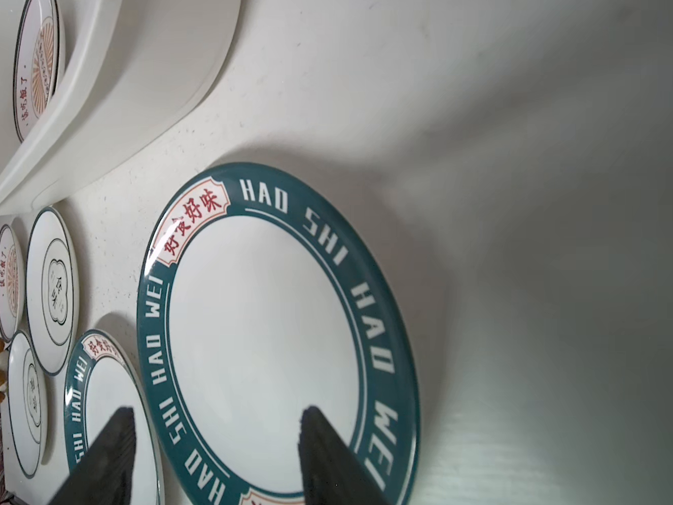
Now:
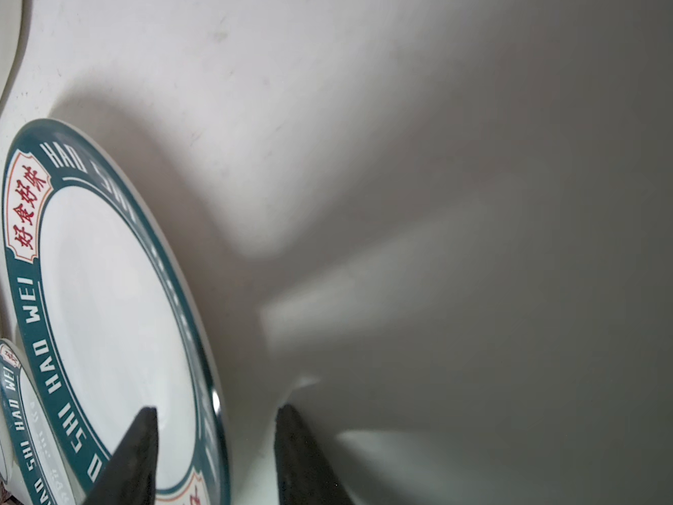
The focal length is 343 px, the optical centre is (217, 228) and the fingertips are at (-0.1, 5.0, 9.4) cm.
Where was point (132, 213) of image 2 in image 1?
[340, 255]
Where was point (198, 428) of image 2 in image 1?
[356, 442]
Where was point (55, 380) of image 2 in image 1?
[161, 373]
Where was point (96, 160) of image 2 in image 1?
[317, 208]
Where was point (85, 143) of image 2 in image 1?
[309, 192]
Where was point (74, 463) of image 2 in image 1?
[171, 453]
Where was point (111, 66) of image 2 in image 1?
[306, 131]
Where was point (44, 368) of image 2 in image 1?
[152, 360]
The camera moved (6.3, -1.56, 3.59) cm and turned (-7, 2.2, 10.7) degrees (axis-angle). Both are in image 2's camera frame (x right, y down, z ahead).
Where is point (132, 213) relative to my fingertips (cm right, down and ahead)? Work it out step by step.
Match in image 1: (340, 255)
Lens distortion: small
With the camera's turn undone = (340, 255) rotated by (7, -2.2, -10.7) degrees = (325, 191)
Parallax in x = 325 - 132 = 193 px
Pixels from centre = 325 - 217 = 108 px
Depth = (focal length × move right - pixels from centre × move ahead) / parallax = (343 × 6.3 - 108 × 3.59) / 193 = (2160.9 - 387.72) / 193 = 1773.18 / 193 = 9.2 cm
Right of the camera = (x - centre x) × depth / focal length = (132 - 217) × 9.2 / 343 = -2.3 cm
Down from the camera = (y - centre y) × depth / focal length = (213 - 228) × 9.2 / 343 = -0.4 cm
From the fingertips = (right, down, depth) - fingertips = (-2.3, -0.4, 9.2) - (-0.1, 5.0, 9.4) = (-2.2, -5.4, -0.2) cm
Would the fingertips close on that exact spot? no
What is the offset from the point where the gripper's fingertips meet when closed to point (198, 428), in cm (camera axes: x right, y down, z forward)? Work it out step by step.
Match in image 1: (356, 442)
Lens distortion: small
With the camera's turn undone = (356, 442) rotated by (7, -2.2, -10.7) degrees = (364, 360)
Parallax in x = 364 - 198 = 166 px
Pixels from centre = 364 - 217 = 147 px
Depth = (focal length × move right - pixels from centre × move ahead) / parallax = (343 × 6.3 - 147 × 3.59) / 166 = (2160.9 - 527.73) / 166 = 1633.17 / 166 = 9.8 cm
Right of the camera ≈ -0.5 cm
Down from the camera ≈ 5.4 cm
From the fingertips = (right, down, depth) - fingertips = (-0.5, 5.4, 9.8) - (-0.1, 5.0, 9.4) = (-0.4, 0.4, 0.4) cm
Would the fingertips close on that exact spot? yes
